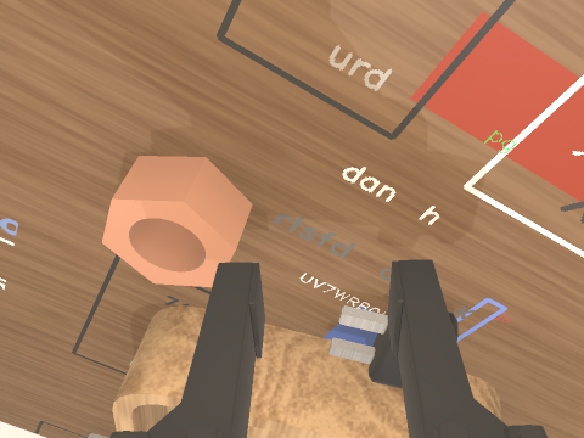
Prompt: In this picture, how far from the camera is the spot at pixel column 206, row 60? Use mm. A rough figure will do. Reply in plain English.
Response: About 151 mm from the camera.

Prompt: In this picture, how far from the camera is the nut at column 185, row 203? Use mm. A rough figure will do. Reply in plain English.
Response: About 162 mm from the camera.

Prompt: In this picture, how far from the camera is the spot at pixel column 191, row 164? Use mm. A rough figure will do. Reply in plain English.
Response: About 173 mm from the camera.

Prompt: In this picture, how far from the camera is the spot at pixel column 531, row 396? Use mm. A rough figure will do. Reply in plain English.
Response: About 234 mm from the camera.

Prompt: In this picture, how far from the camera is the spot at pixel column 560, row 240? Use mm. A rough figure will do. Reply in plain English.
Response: About 170 mm from the camera.

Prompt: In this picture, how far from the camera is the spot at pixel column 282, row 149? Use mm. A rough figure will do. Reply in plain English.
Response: About 167 mm from the camera.

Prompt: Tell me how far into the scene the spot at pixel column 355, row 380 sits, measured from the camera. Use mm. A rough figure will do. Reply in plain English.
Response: That's 223 mm.

